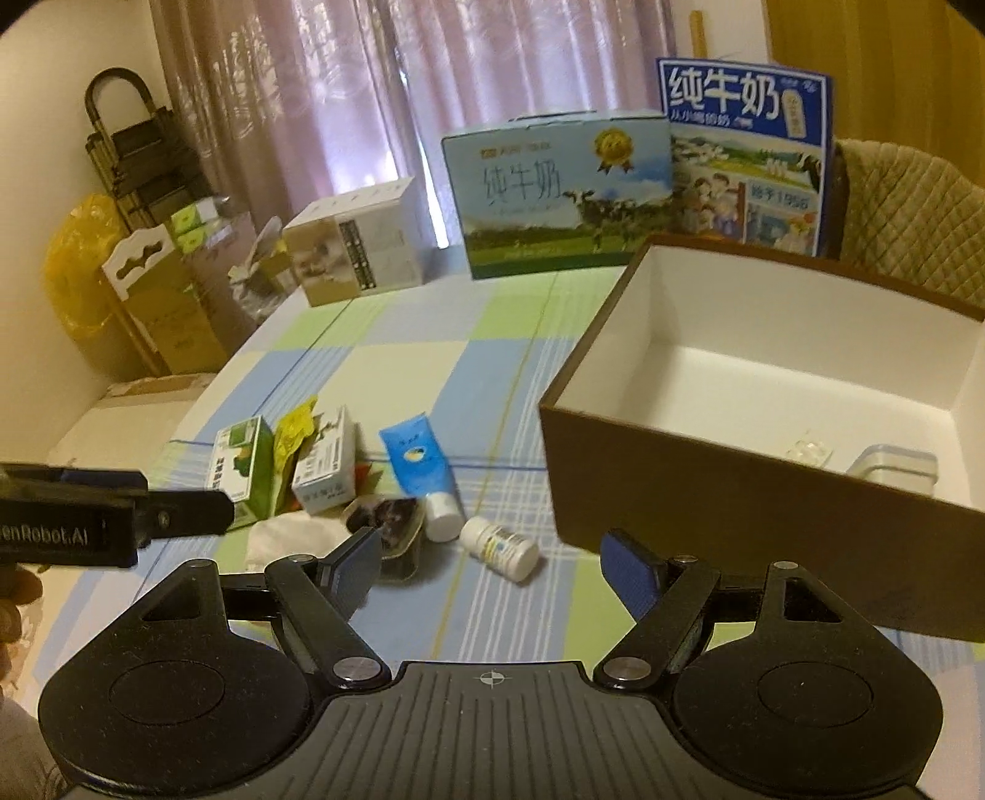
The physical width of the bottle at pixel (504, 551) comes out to 1.0 inches.
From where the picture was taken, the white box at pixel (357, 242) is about 22.7 inches away.
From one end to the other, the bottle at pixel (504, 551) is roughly 2.1 inches.
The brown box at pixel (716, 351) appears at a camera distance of 16.1 inches.
